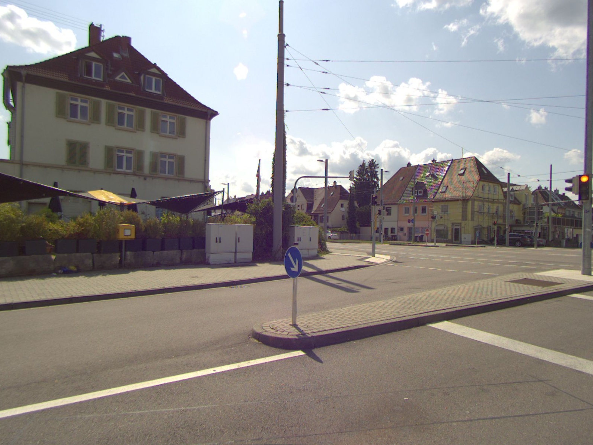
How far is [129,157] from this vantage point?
26.5m

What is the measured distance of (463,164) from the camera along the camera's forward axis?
5732 centimetres

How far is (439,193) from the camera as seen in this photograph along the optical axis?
2237 inches

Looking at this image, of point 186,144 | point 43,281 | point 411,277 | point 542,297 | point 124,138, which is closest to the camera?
point 542,297

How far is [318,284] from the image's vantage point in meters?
9.38

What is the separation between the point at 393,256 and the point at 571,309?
11.3m

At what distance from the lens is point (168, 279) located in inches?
368

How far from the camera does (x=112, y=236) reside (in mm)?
11608

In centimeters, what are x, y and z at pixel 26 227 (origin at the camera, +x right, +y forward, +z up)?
(-782, 1011, -14)

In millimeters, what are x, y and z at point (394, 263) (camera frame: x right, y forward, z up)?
(3989, 15179, -1595)

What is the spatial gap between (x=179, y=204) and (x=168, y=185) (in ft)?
40.4

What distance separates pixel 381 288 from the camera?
28.1 feet

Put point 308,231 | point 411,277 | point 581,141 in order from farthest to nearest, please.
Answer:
point 308,231
point 581,141
point 411,277

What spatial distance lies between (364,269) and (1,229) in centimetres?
1117

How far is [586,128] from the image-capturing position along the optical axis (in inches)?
494

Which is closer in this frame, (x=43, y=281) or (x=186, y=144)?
(x=43, y=281)

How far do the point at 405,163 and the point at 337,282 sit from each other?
61517mm

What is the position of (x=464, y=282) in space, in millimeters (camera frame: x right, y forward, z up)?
(3958, 8839, -1357)

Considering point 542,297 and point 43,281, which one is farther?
point 43,281

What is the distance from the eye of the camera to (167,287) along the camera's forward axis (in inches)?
343

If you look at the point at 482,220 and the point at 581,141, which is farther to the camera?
the point at 482,220

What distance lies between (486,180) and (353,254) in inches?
1808

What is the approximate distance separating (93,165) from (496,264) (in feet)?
80.9
